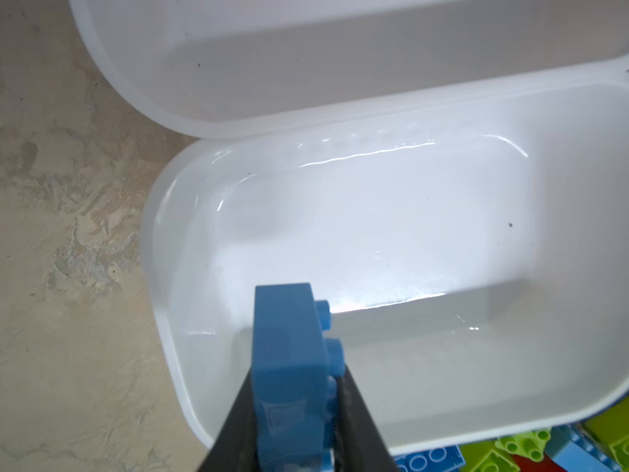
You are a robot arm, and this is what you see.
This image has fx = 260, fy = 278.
the spot at column 324, row 27 z-depth = 150 millimeters
farther item, the small blue brick at column 287, row 360 vs the spot at column 604, row 19 = the spot at column 604, row 19
measured depth of the spot at column 79, row 316 = 181 millimeters
foreground pick, the spot at column 111, row 195 vs the spot at column 138, row 397 = the spot at column 111, row 195
the spot at column 412, row 419 distance to camera = 154 millimeters
the spot at column 208, row 47 camera distance = 146 millimeters
